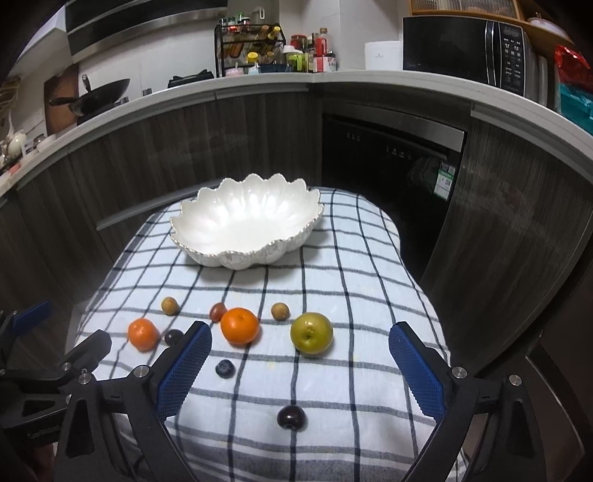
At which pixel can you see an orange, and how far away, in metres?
(240, 326), 0.246 metres

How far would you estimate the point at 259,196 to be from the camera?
20.47 inches

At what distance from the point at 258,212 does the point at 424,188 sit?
41.9 cm

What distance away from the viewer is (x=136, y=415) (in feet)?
0.135

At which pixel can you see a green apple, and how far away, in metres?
(311, 337), 0.229 metres

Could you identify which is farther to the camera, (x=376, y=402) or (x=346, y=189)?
(x=346, y=189)

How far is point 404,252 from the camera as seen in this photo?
669 mm

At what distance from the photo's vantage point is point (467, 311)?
18.04 inches

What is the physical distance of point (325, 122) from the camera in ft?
2.718

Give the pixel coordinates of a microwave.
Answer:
(469, 50)

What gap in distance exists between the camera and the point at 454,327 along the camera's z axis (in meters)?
0.506

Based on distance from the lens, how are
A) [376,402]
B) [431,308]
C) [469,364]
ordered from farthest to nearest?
[469,364]
[431,308]
[376,402]

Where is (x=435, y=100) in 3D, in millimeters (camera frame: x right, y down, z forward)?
(316, -333, 388)

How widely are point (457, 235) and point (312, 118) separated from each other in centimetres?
71.0

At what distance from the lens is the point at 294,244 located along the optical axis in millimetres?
353

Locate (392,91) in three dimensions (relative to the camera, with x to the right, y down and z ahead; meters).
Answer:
(0.256, -0.410, 0.489)

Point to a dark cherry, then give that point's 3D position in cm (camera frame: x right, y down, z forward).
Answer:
[292, 417], at (-0.4, 16.4, 16.9)

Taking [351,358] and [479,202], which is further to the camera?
[479,202]

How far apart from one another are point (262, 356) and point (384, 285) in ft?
0.659

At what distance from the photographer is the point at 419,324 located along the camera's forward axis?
0.852 feet

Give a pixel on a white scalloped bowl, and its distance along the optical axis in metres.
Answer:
[312,223], 0.354 metres

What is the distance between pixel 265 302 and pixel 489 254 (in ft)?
1.568

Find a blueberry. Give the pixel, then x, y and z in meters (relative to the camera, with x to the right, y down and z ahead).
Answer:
[225,369], at (-0.080, 0.141, 0.219)
